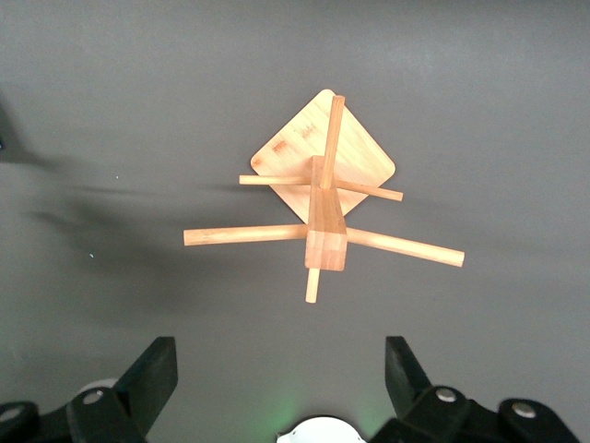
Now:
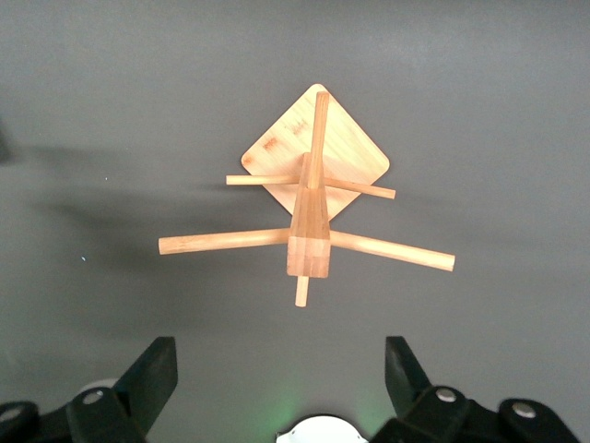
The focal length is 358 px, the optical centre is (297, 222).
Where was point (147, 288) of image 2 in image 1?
[153, 286]
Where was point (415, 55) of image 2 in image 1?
[422, 64]
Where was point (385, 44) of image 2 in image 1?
[393, 53]
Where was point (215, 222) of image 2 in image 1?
[223, 222]
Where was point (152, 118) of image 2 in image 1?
[164, 119]
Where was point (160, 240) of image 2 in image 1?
[185, 232]
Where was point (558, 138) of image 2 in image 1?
[559, 147]
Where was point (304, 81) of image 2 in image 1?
[314, 87]
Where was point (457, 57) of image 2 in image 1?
[463, 67]
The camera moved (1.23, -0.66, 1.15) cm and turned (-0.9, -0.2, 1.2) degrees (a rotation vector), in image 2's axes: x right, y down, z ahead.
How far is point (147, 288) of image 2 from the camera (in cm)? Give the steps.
In image 1: (153, 286)
Lens distortion: small
With the camera's turn undone = (153, 286) rotated by (0.9, 0.2, -1.2) degrees = (156, 283)
Parallax in x = 156 - 147 = 9 px, too small to triangulate
Estimated depth ≈ 60.9 cm
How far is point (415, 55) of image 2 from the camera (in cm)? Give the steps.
In image 1: (422, 64)
Lens distortion: small
With the camera's turn undone = (422, 64) rotated by (0.9, 0.2, -1.2) degrees = (421, 54)
Parallax in x = 421 - 415 = 6 px, too small to triangulate
Estimated depth ≈ 48.0 cm
